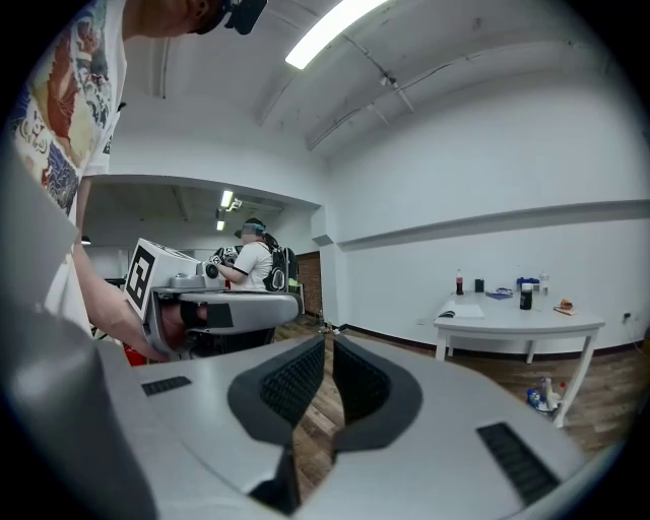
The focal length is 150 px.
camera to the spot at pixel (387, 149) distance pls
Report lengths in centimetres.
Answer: 174.7 cm
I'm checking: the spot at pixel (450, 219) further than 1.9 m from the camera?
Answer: no
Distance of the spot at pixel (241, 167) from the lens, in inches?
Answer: 66.5 in
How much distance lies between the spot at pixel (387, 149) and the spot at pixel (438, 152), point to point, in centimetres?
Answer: 69.4 cm
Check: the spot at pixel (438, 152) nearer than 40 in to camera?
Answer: no
